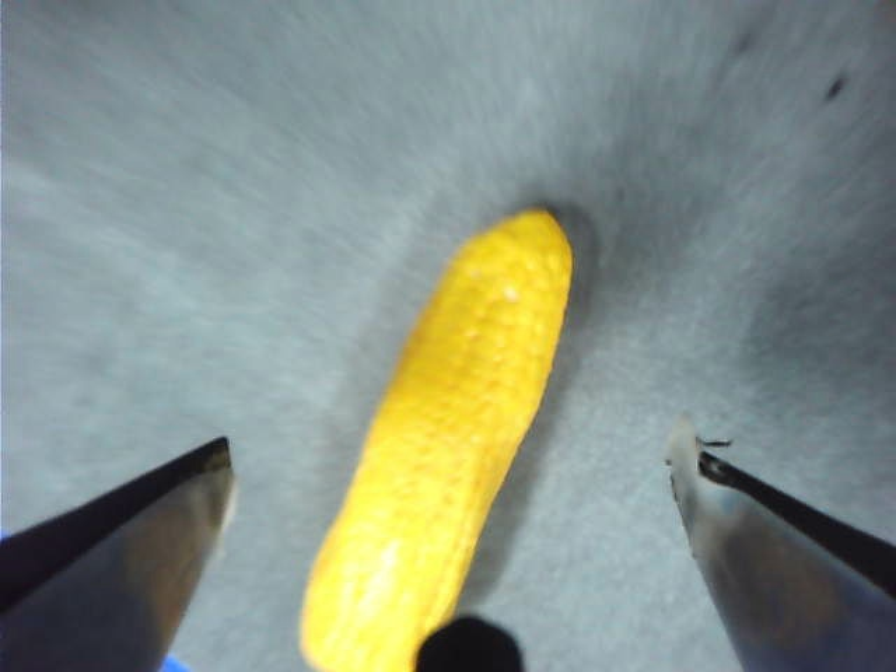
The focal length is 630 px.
the corn at <448, 436> along-axis offset from the jaw tips (m) = 0.020
